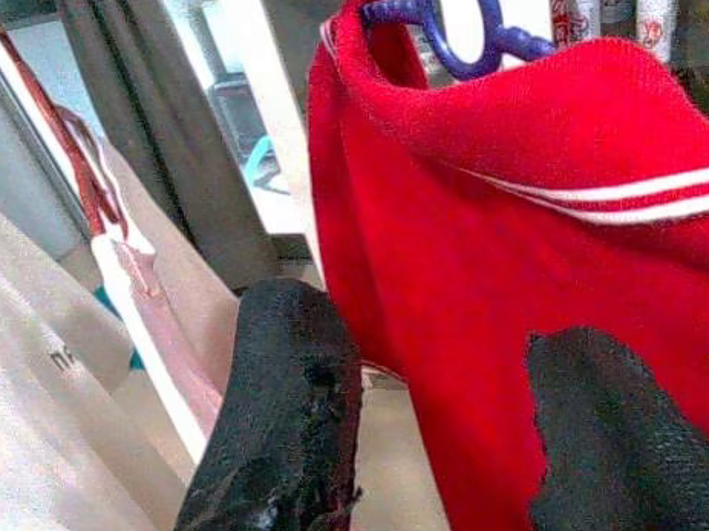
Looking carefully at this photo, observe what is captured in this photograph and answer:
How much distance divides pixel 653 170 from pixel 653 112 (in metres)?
0.01

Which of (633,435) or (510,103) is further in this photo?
(510,103)

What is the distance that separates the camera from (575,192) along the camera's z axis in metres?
0.12

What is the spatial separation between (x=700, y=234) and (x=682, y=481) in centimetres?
6.0

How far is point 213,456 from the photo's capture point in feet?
0.22

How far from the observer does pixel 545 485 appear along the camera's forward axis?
3.43 inches

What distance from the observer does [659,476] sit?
6.2 centimetres

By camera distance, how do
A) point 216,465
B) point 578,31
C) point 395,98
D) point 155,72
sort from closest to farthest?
point 216,465 < point 395,98 < point 578,31 < point 155,72

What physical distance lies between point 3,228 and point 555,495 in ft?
1.66

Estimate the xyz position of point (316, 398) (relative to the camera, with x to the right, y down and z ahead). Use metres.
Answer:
(-0.004, 0.015, 0.072)

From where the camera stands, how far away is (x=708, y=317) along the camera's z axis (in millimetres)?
118

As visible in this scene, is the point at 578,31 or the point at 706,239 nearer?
the point at 706,239

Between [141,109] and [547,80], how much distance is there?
1172mm

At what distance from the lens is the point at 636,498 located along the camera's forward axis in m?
0.06

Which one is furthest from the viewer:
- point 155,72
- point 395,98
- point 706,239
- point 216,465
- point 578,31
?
point 155,72

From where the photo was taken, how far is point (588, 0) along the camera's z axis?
730 millimetres

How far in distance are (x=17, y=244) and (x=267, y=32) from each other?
16.86 inches

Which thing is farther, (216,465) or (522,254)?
(522,254)

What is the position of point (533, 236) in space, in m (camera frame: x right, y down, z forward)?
(0.050, -0.008, 0.169)

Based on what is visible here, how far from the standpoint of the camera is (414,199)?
0.23m

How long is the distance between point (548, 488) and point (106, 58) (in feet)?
3.96

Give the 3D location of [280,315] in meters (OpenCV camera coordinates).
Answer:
(-0.010, 0.007, 0.084)

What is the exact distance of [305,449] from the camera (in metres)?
0.07
